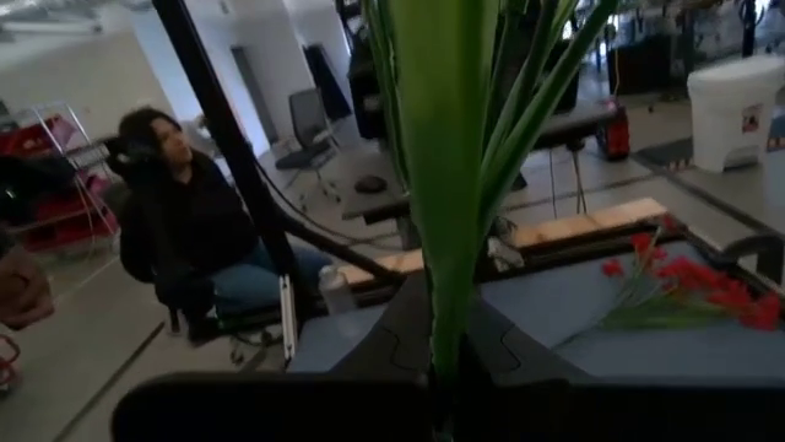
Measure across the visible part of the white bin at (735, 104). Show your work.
Physical size ≈ 63.8 cm
Edge pixels: (734, 60), (743, 161)
Size in pixels = √((743 − 734)² + (161 − 60)²) = 101 px
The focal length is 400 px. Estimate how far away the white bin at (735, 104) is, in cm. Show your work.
Distance from the camera = focal length × physical size ÷ size in pixels = 400 × 63.8 ÷ 101 = 252.7 cm
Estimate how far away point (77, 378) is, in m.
2.31
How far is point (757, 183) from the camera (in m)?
2.37
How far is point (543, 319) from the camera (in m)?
0.63
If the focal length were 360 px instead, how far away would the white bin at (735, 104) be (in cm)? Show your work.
Distance from the camera = focal length × physical size ÷ size in pixels = 360 × 63.8 ÷ 101 = 227.4 cm
